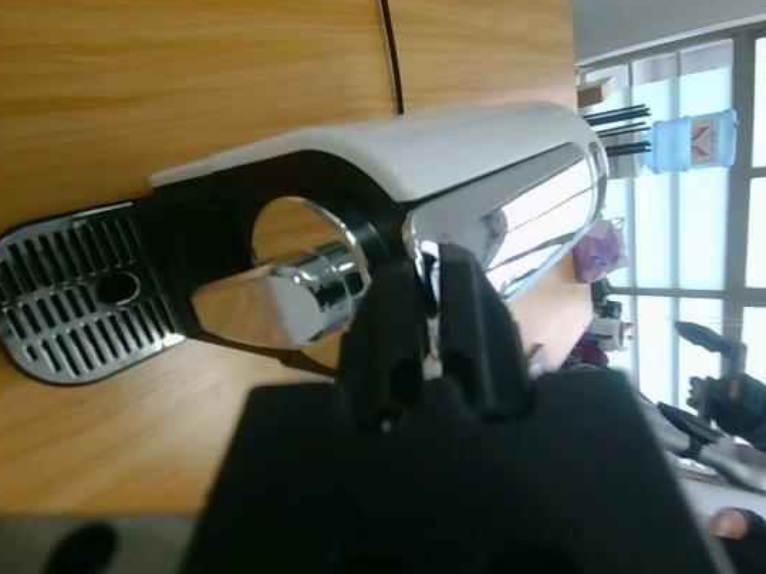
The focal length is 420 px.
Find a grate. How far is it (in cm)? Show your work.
Location: (74, 301)
Endpoints: (40, 221), (105, 376)
Apparent span = sqrt((105 - 40)^2 + (376 - 221)^2) = 168 px
Real span ≈ 8.2 cm
Distance from the camera = focal length * real span / apparent span = 420 * 8.2 / 168 = 20.5 cm
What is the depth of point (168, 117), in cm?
26.3
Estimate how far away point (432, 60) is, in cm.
48.3
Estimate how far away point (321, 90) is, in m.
0.359
